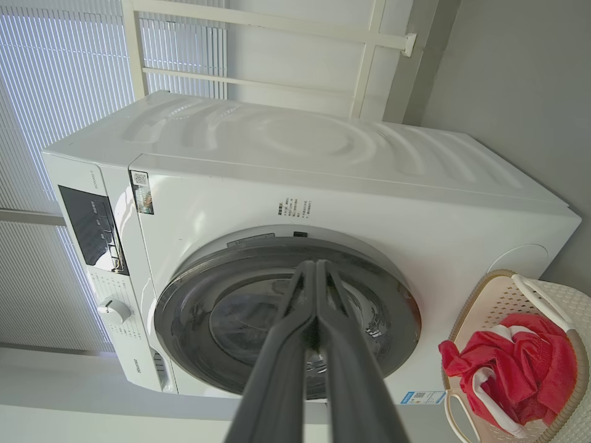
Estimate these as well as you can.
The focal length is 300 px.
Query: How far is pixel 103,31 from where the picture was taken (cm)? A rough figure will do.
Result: About 109cm.
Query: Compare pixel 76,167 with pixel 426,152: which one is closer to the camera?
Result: Pixel 76,167 sits closer.
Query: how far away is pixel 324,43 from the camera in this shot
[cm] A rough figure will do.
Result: Roughly 111cm from the viewpoint.
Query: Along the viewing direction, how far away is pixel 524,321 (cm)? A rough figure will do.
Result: Pixel 524,321 sits about 45cm away.
